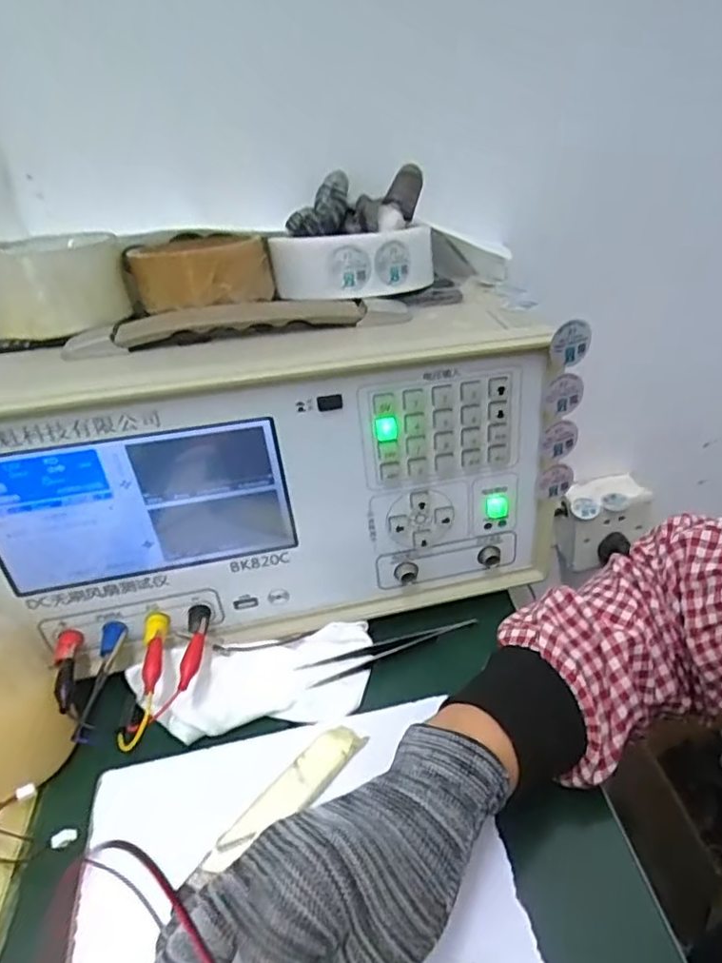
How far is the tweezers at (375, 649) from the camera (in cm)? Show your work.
Opposite edges: (302, 671), (474, 619)
Real size across the line of sight ≈ 11.8 cm
Size in pixels = √((474 - 302)² + (671 - 619)²) = 180 px
Focal length ≈ 610 px
Depth = focal length · real size / size in pixels = 610 · 11.8 / 180 = 40.0 cm
